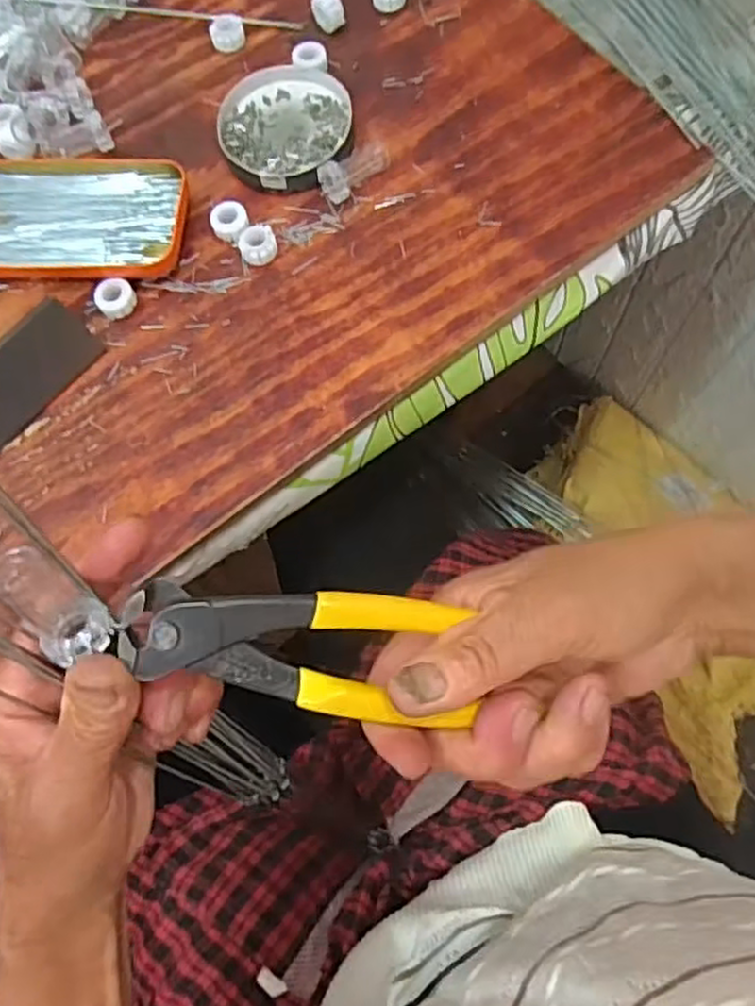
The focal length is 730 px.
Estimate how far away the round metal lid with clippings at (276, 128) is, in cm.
44.5
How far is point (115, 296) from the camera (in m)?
0.41
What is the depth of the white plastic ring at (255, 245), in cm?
42.3
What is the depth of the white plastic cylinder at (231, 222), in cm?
42.9
